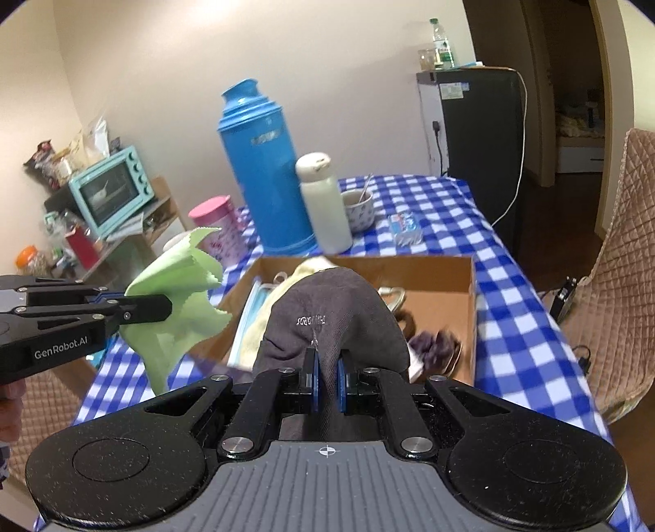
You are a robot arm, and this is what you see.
How far from the camera would you say the surface at (x=351, y=322) is?
Close to 14.2 centimeters.
How far from the camera would you say the surface at (x=100, y=130) is?
Close to 103.9 centimeters.
How far from the camera would you say the surface at (x=383, y=222) is?
Close to 63.1 centimeters.
